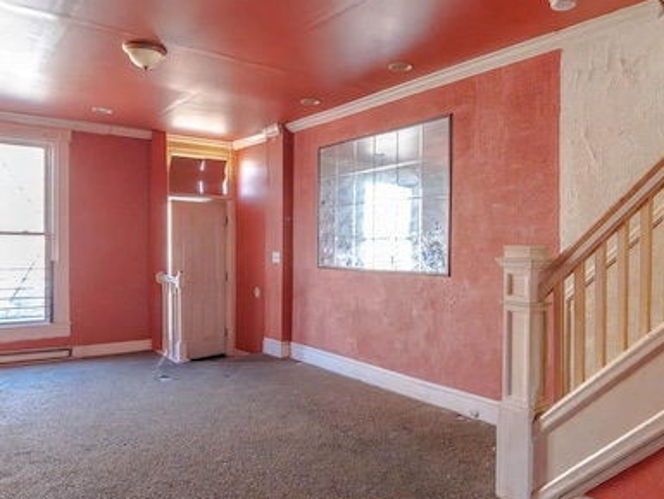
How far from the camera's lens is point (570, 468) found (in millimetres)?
2423

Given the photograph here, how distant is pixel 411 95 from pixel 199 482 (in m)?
3.36

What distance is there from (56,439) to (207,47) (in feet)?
9.21

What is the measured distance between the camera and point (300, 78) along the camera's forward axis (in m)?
4.50

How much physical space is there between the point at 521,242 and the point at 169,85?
3.20 meters

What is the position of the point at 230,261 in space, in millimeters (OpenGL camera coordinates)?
(-1275, -154, -7025)

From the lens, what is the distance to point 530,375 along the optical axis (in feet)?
8.45

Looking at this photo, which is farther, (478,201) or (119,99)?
(119,99)

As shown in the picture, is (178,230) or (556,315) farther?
(178,230)

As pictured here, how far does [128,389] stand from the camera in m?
4.98

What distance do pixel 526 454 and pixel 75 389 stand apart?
13.2 ft

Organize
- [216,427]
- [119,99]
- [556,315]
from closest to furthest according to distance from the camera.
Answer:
[556,315] → [216,427] → [119,99]

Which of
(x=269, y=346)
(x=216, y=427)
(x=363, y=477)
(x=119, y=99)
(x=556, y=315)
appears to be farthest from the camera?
(x=269, y=346)

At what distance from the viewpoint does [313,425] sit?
3921 mm

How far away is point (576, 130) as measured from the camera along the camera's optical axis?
3.41 meters

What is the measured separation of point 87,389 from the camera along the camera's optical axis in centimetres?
497

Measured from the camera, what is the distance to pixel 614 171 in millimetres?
3207

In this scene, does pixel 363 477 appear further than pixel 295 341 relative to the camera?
No

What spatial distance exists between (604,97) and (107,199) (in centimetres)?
546

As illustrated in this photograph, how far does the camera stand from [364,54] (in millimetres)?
3926

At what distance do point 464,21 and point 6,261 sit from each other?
5384mm

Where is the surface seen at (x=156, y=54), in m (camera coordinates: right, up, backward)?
(-1.17, 1.31, -3.77)

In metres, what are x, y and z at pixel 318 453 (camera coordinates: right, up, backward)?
(-0.08, -1.26, -3.40)
